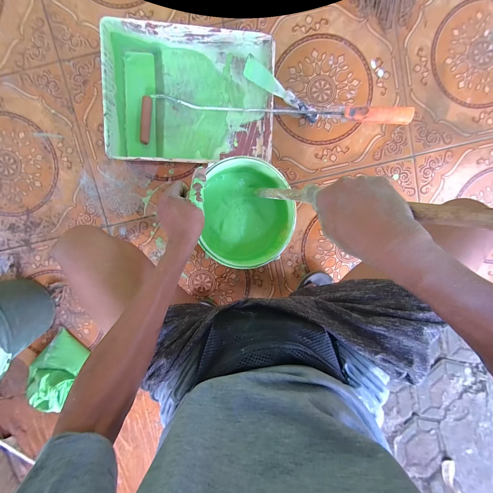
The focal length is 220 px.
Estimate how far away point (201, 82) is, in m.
0.45
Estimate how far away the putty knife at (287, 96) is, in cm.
48.5
